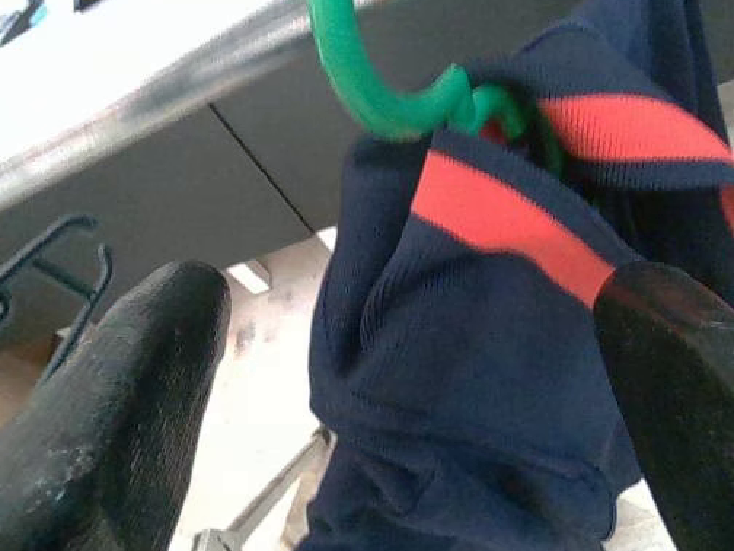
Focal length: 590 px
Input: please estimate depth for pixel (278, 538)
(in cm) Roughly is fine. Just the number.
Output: 89
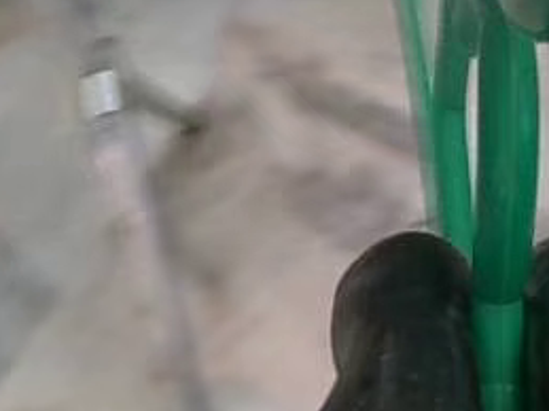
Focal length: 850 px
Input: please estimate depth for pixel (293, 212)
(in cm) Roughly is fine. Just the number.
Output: 96
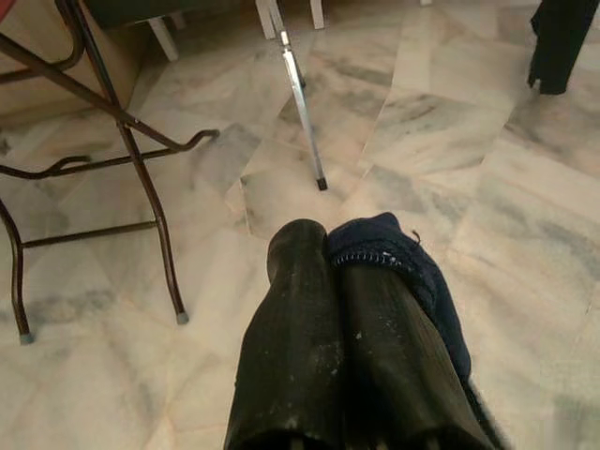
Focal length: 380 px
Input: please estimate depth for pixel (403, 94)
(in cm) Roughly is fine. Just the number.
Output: 112
